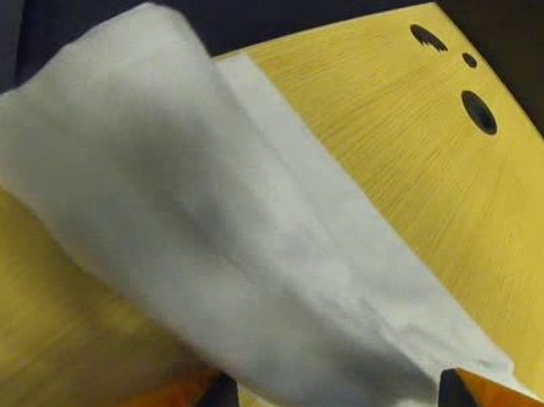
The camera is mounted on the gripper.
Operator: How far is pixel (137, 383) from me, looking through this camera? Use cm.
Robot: 13.2
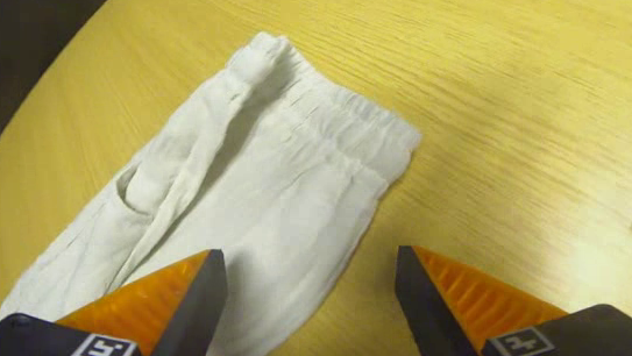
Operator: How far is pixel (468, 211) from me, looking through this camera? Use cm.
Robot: 15.6
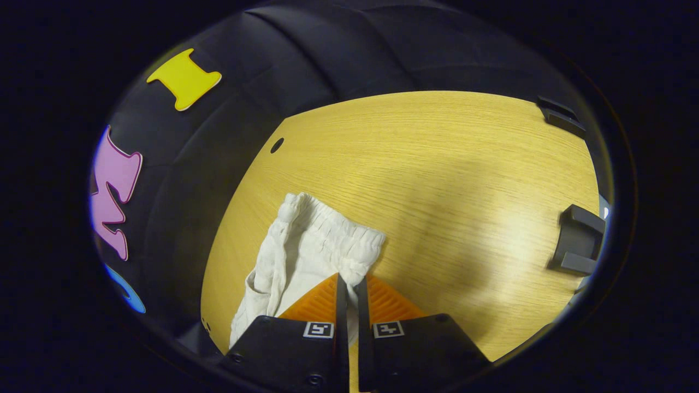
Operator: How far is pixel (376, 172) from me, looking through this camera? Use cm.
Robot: 17.7
